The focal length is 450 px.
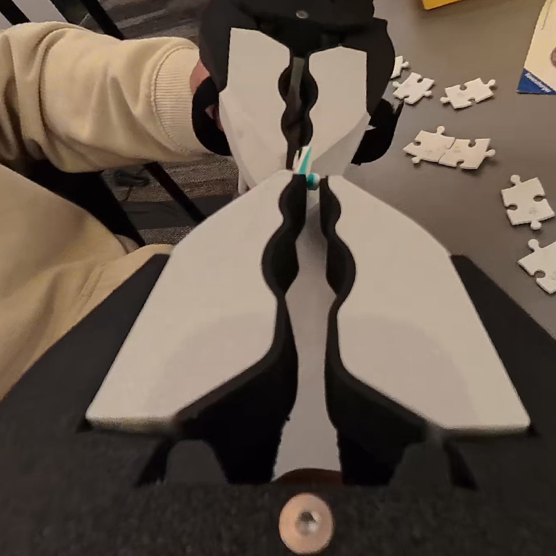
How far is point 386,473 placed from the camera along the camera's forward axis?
23.5 cm

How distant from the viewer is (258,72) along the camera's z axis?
17.4 centimetres

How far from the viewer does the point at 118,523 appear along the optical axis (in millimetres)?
55

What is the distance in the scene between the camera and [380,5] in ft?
1.395

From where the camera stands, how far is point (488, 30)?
34.7cm

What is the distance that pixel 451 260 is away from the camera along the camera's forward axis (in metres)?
0.091

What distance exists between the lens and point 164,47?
333 millimetres

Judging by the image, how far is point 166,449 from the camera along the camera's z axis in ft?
0.217

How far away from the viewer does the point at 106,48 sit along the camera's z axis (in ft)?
1.184
